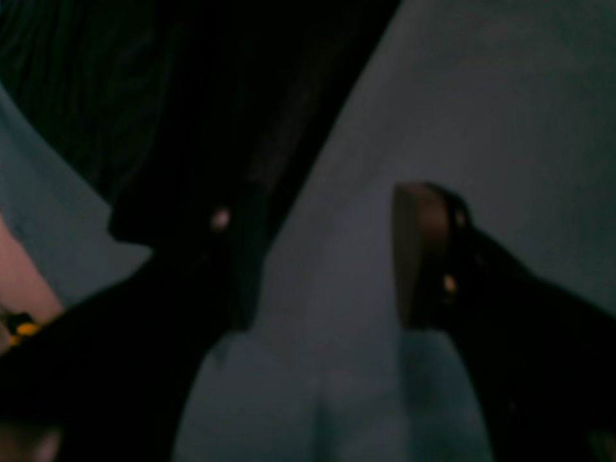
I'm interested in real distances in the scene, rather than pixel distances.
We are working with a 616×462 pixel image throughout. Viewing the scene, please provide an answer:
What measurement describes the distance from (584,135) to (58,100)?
35.5 centimetres

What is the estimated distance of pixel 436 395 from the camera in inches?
5.73

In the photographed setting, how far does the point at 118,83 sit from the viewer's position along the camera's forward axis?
0.245 meters

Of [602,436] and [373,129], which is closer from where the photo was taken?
[602,436]

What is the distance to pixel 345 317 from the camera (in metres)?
0.168

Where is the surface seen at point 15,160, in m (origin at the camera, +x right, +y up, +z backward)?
(-0.287, 0.070, -0.370)

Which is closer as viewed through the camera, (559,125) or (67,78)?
(559,125)

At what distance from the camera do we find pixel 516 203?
0.387 feet

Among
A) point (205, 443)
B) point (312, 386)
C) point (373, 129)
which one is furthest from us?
point (205, 443)

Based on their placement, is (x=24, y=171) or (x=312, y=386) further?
(x=24, y=171)

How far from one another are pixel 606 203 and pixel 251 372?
19.7 centimetres

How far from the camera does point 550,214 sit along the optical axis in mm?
113

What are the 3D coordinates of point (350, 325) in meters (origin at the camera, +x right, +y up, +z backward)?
(0.021, -0.046, -0.167)

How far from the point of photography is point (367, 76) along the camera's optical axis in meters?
0.143

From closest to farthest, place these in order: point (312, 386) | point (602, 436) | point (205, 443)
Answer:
point (602, 436), point (312, 386), point (205, 443)

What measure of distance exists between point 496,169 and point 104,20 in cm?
26.3

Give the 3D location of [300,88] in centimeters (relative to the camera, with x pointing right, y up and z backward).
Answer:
(-0.3, 6.5, -16.1)

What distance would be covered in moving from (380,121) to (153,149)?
5.70 inches

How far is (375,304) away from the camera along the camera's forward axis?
15.7 cm

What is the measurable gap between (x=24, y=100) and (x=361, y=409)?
38.7 cm

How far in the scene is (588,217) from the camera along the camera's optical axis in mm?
106

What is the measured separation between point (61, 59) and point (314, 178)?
251mm

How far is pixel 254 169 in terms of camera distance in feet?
0.608
